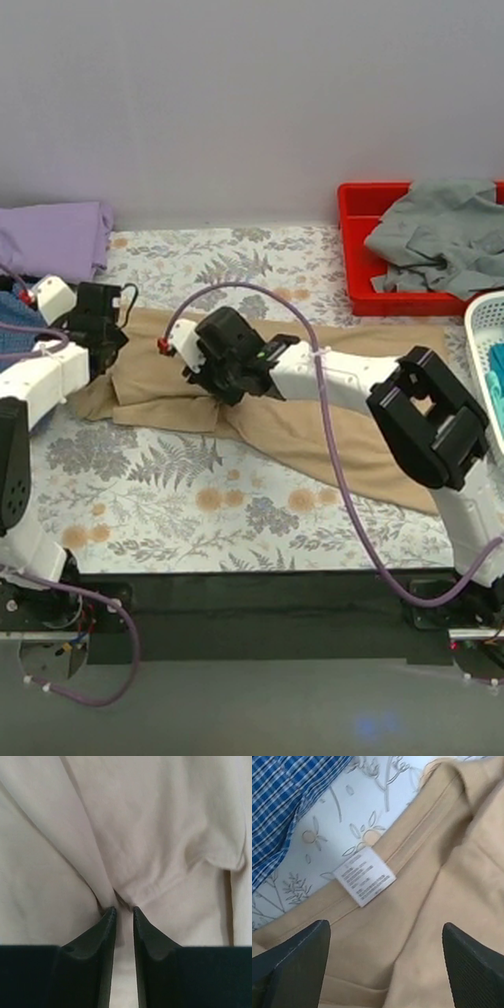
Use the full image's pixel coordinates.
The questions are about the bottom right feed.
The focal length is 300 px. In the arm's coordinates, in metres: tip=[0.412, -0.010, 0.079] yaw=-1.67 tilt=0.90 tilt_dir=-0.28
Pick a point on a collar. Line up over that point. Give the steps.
Collar: pixel (442, 803)
Where the gripper would land: (368, 919)
Offset right in the image ≈ 0.052 m
Offset up in the image ≈ 0.082 m
Image right, in the arm's axes = (cos(yaw), sin(yaw)) = (cos(-1.67), sin(-1.67)) = (-0.099, -0.995)
Image up, in the arm's axes = (-sin(yaw), cos(yaw)) = (0.995, -0.099)
Move = offset right × image right + offset up × image up = 0.052 × (-0.099, -0.995) + 0.082 × (0.995, -0.099) = (0.076, -0.060) m
Goal = tip + move = (0.412, -0.010) + (0.076, -0.060) = (0.488, -0.070) m
Distance to move = √(0.076² + (-0.060)²) = 0.097 m
Lined up before the move (within 0.02 m)? 0.097 ≥ 0.02, so no
